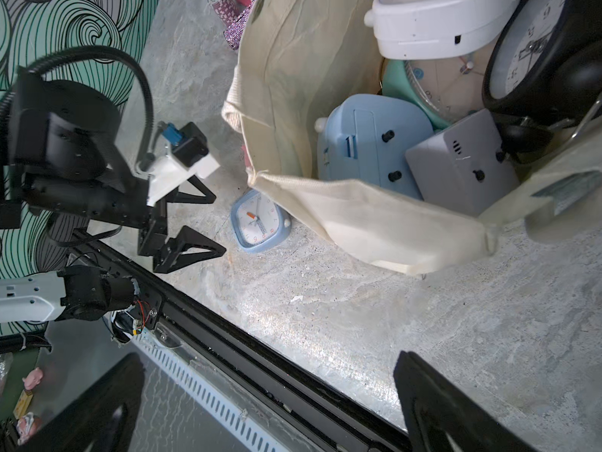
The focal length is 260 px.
Which side of the light blue alarm clock near (262, 222) is the small black clock near (555, 24) on, right or left?
Answer:
Right
If a plate must go to the right of both the small black clock near (555, 24) and the light blue alarm clock near (262, 222) in the image, which one must it go beside, the light blue alarm clock near (262, 222) or the small black clock near (555, 24)?
Answer:
The small black clock
With depth measured from the camera, does `depth(the light blue alarm clock near (262, 222)) < depth(the small black clock near (555, 24))` hold?
Answer:
No
Of the statements the small black clock near (555, 24) is nearer or the light blue alarm clock near (262, 222) is nearer, regarding closeness to the lens, which one is an error?
Answer:
The light blue alarm clock is nearer
